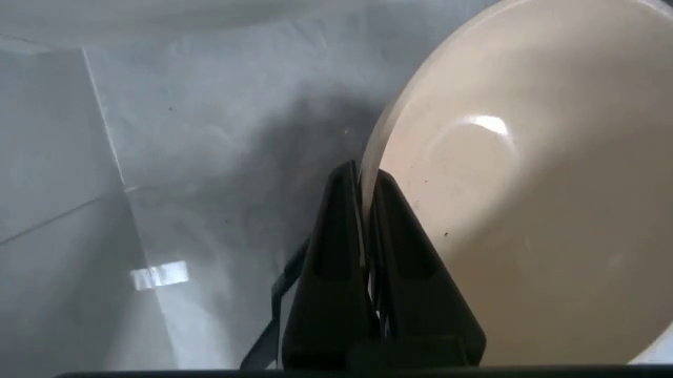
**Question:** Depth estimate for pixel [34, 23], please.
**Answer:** 32.7 centimeters

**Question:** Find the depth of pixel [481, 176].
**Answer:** 18.0 centimeters

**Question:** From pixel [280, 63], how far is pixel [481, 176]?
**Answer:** 47.5 centimeters

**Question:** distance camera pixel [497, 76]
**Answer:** 15.6 centimeters

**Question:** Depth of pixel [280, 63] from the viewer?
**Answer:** 57.1 centimeters

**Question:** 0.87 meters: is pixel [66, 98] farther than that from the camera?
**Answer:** no

